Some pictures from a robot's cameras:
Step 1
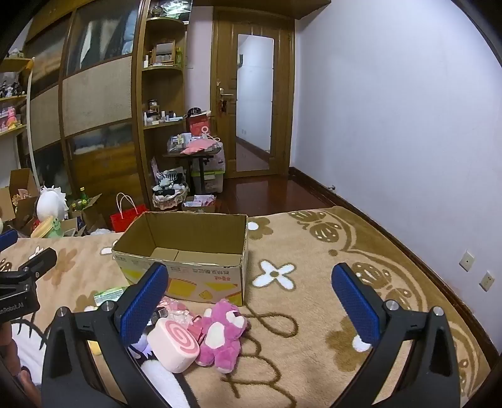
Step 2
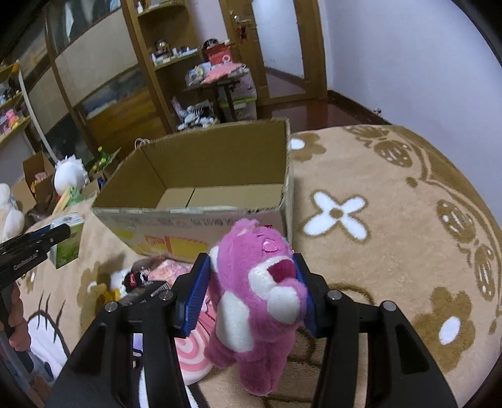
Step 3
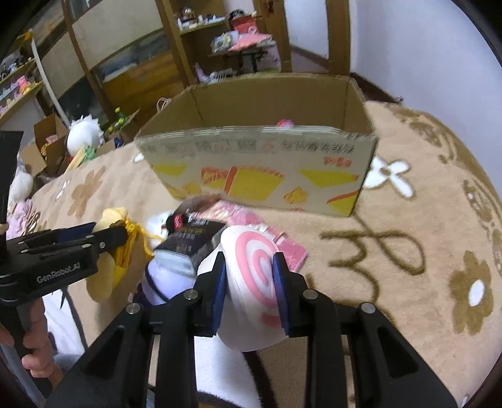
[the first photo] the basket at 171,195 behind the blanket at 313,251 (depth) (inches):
34
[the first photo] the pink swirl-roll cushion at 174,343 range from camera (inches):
8
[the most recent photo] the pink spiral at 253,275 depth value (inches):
4
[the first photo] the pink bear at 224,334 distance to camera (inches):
9
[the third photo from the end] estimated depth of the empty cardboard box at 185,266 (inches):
11
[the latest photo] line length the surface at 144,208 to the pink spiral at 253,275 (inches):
10
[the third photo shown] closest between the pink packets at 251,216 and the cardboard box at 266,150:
cardboard box
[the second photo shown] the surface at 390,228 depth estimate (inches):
8
